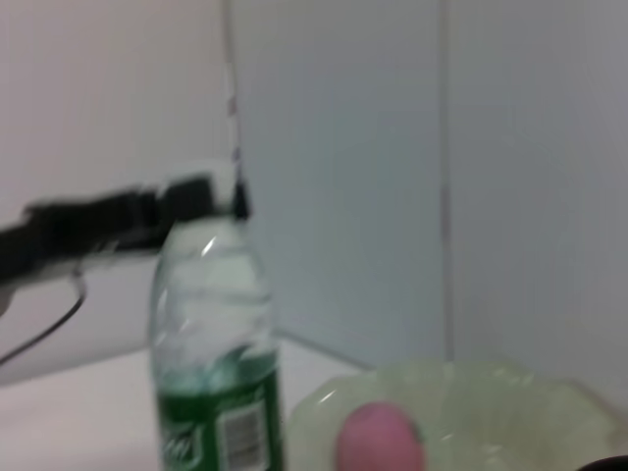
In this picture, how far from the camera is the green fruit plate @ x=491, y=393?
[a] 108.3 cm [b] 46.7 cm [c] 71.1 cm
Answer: [b] 46.7 cm
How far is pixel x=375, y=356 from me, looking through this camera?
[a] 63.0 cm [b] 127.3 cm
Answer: [a] 63.0 cm
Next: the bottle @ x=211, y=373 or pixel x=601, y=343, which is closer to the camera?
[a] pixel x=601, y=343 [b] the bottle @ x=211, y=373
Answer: [b] the bottle @ x=211, y=373
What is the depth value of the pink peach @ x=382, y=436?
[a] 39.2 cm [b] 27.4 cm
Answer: [a] 39.2 cm
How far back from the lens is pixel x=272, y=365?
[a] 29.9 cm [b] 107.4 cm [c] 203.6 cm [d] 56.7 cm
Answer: [a] 29.9 cm
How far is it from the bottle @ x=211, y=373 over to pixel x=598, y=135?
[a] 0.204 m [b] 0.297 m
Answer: [b] 0.297 m
